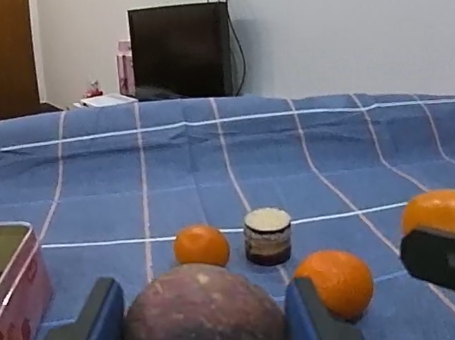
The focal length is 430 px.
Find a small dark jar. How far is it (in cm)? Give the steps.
Location: (268, 237)
Edges: (266, 207), (268, 266)
Size in the image = sqrt((268 - 266)**2 + (266 - 207)**2) = 59 px
Real size ~ 4.2 cm
Depth = focal length * real size / size in the image = 430 * 4.2 / 59 = 30.6 cm
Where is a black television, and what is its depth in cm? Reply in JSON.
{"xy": [181, 52], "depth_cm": 189.8}
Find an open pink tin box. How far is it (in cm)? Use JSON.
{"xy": [5, 310], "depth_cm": 19.7}
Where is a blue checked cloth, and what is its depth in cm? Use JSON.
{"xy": [356, 150], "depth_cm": 46.8}
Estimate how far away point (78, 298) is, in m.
0.263
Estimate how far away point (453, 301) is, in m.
0.229
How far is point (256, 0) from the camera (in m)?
1.638
